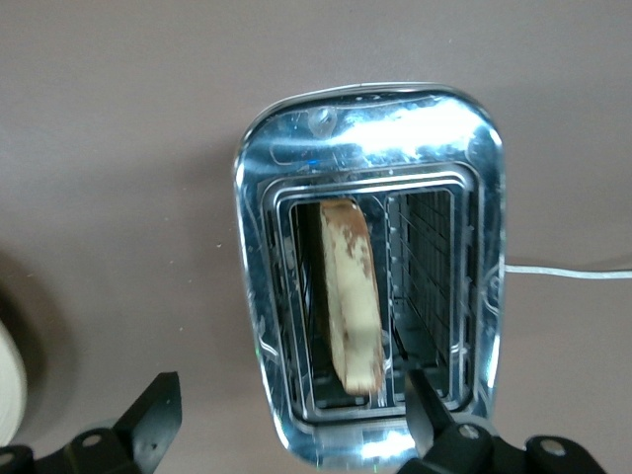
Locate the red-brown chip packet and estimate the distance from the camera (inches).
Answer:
red-brown chip packet not found
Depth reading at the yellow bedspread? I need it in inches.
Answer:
not in view
Camera distance of the toast? I need it in inches.
Answer:
7.0 inches
What's the camera's distance to the spot at (274, 272)? I need it in inches.
Answer:
8.7 inches
